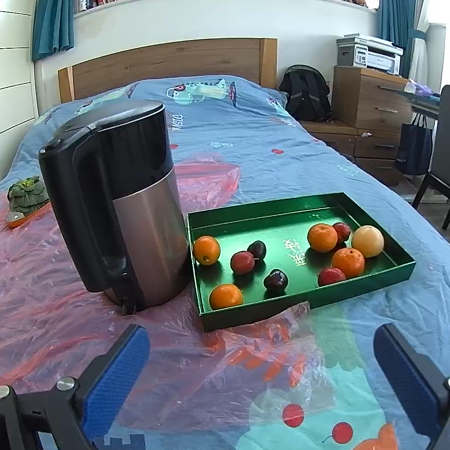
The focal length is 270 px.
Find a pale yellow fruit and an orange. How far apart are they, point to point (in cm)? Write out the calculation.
Pale yellow fruit: at (367, 240), depth: about 37.0 cm
Orange: at (323, 236), depth: about 37.8 cm
Gap across the image: about 6.5 cm
Depth gap = 37.8 - 37.0 = 0.8 cm
Straight-line distance = sqrt(gap across the image^2 + depth gap^2) = sqrt(6.5^2 + 0.8^2) = 6.5 cm
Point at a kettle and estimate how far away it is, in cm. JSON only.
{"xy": [106, 165], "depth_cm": 20.7}
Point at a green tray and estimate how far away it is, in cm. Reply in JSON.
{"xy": [282, 224], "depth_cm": 45.9}
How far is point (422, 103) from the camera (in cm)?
111.0
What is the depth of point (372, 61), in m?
1.367
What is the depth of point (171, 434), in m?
0.189
